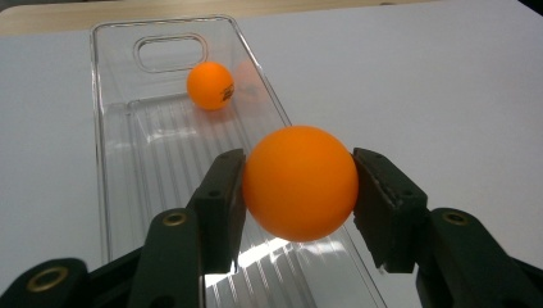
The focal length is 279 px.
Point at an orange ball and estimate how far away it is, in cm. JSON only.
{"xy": [297, 184], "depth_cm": 7.1}
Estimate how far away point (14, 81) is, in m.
0.241
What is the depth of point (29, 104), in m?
0.230
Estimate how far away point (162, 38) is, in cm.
21.4
